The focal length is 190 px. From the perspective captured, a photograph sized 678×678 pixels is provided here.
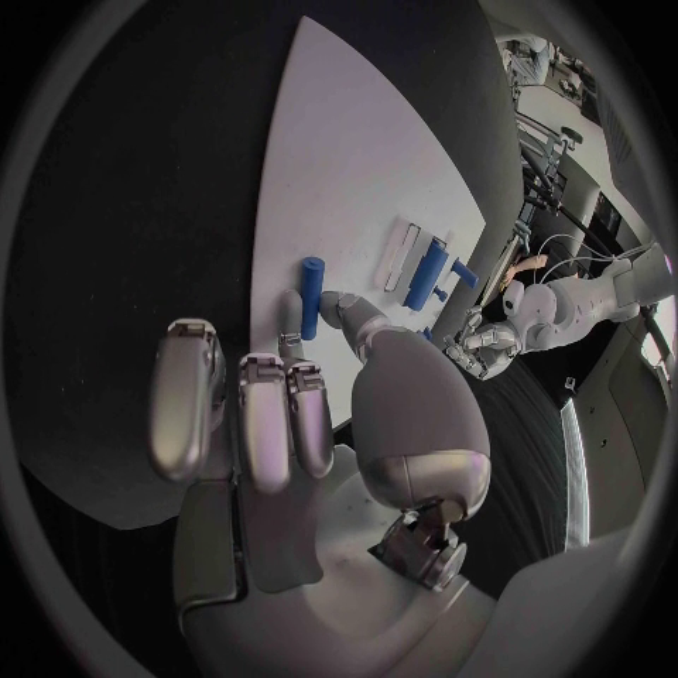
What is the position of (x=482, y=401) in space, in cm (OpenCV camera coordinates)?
(103.2, 35.5, 106.8)

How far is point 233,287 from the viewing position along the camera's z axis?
0.104 meters

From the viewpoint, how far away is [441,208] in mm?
168

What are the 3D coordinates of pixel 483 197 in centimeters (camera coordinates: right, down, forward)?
(24.5, -18.7, 22.3)

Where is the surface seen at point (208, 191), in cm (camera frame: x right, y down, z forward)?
(-6.0, -5.6, 6.8)

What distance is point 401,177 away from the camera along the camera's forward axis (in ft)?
0.396

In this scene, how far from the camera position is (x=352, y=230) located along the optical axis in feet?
0.413

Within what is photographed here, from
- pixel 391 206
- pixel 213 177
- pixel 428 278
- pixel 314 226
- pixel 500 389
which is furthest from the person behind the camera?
pixel 500 389

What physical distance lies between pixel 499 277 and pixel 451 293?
1.514 metres

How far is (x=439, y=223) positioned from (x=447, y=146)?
7.2 centimetres

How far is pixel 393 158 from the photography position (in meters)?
0.107

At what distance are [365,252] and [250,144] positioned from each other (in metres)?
0.103

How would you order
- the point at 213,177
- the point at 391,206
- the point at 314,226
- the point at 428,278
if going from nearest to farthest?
the point at 213,177 < the point at 314,226 < the point at 391,206 < the point at 428,278

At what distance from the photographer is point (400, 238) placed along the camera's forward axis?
15.9 centimetres

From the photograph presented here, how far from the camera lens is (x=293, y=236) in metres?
0.104

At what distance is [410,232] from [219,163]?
0.142 m

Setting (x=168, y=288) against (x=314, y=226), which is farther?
(x=314, y=226)

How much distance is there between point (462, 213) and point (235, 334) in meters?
0.286

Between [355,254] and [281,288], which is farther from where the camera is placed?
[355,254]

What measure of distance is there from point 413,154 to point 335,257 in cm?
9.2

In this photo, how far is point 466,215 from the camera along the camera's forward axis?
21.0cm

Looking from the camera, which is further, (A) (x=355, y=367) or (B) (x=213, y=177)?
(A) (x=355, y=367)

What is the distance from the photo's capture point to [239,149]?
0.065m
